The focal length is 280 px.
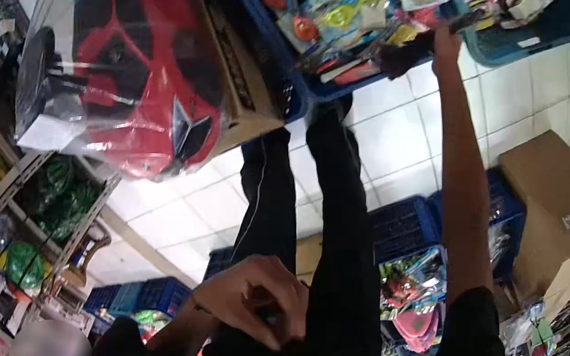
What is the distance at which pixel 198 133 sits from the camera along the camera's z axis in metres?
0.420

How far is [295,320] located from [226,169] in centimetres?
114.8

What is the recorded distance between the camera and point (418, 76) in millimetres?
951

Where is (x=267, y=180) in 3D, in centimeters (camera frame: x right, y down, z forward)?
(-4.4, 0.6, 67.5)

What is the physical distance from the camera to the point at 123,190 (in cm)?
157.4

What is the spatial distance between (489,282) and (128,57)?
57.6cm

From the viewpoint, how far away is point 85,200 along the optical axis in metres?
1.042

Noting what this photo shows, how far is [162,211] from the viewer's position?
5.046ft

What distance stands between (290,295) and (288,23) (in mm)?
574

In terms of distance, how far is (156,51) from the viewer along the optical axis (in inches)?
14.24

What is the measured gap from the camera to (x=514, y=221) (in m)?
1.064

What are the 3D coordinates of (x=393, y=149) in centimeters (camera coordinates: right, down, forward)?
(47.1, -12.1, 112.7)

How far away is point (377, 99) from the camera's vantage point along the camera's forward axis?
98.4 centimetres

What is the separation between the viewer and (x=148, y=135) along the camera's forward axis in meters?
0.379

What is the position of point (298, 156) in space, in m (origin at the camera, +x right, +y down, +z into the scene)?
(0.064, -0.101, 1.276)
